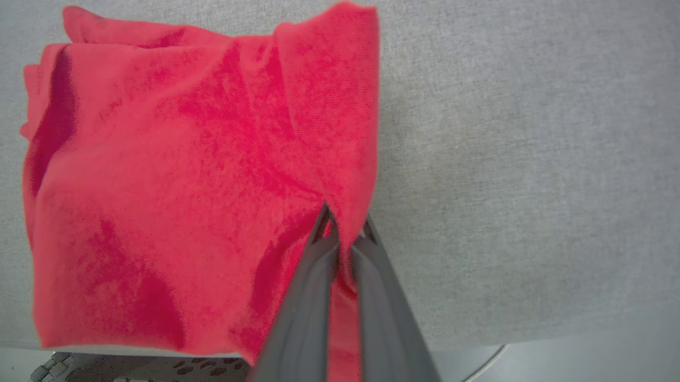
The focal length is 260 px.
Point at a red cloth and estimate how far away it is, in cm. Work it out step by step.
Location: (199, 130)
Opposite edges: (200, 28), (200, 353)
Apparent size = 353 - 28 = 325 px
Physical size ≈ 18.0 cm
Distance from the camera = focal length * physical size / apparent size = 260 * 18.0 / 325 = 14.4 cm
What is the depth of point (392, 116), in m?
0.144
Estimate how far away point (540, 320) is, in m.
0.137
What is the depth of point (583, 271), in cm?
13.5
